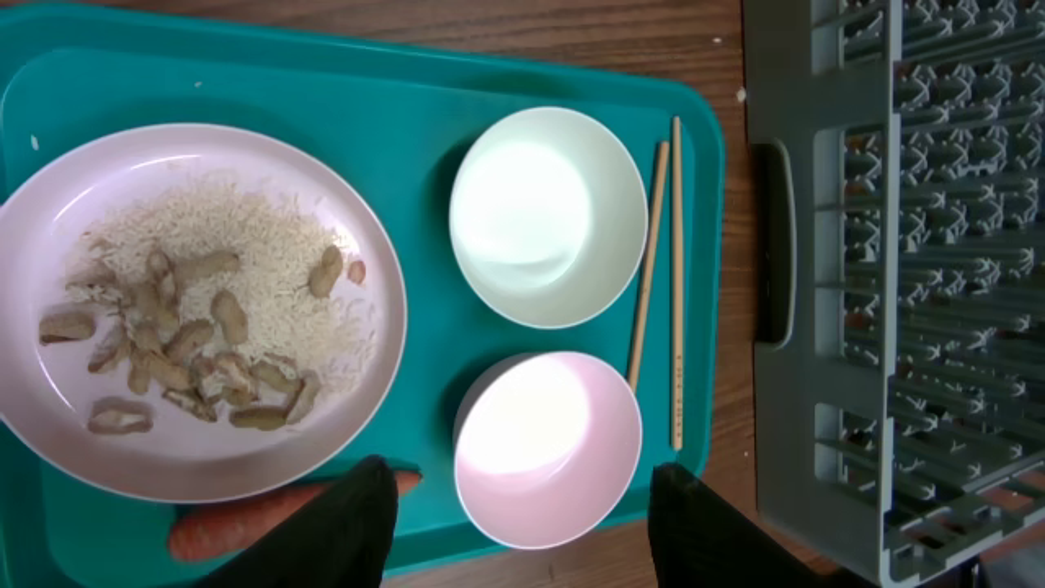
If air were blown at the orange carrot from the photo's middle outward, which way would the orange carrot be pushed, right or left?
left

Would you be wrong to say the orange carrot is in neither the centre nor the left of the picture?
yes

